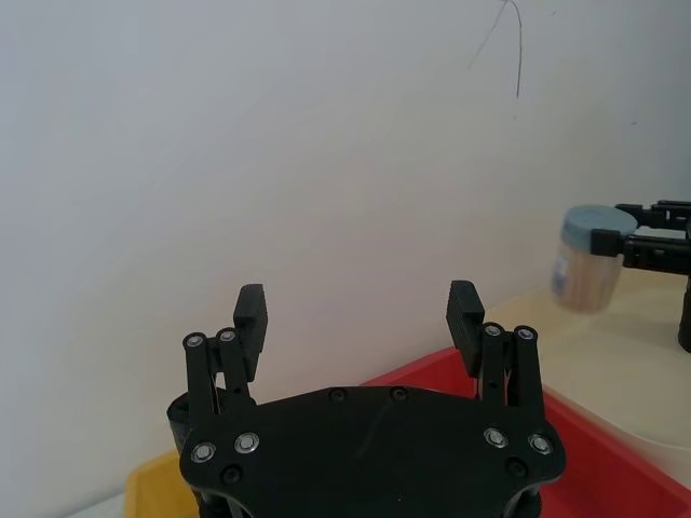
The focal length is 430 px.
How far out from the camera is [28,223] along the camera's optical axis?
1.148 feet

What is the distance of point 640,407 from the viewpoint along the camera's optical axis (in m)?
0.46

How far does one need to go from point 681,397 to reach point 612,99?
403 mm

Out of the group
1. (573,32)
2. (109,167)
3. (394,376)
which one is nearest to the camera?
(109,167)

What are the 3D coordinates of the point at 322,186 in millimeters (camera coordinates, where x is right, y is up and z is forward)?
(-24, 79, 452)

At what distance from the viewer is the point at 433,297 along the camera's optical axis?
55.8 cm

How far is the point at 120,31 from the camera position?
341 mm

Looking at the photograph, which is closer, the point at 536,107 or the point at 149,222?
the point at 149,222

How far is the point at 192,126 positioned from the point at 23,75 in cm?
12.7

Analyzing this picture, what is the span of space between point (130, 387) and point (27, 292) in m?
0.13

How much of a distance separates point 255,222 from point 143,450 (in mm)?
273

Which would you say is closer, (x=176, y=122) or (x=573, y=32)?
(x=176, y=122)

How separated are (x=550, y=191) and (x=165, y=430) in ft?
1.89

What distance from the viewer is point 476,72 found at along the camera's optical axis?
0.49m

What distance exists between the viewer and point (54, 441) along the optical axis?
1.350 feet

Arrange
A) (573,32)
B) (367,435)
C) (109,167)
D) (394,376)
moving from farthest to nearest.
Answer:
(573,32) → (394,376) → (109,167) → (367,435)

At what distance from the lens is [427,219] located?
1.716ft

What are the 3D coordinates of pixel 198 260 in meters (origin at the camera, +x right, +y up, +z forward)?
(-0.143, 0.000, 0.416)

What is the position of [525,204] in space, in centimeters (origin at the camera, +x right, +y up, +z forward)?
(25.0, 7.8, 58.5)

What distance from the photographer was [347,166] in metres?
0.46

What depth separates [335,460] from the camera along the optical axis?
10.0 centimetres

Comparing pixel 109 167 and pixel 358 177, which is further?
pixel 358 177

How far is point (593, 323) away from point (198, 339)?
2.032 ft
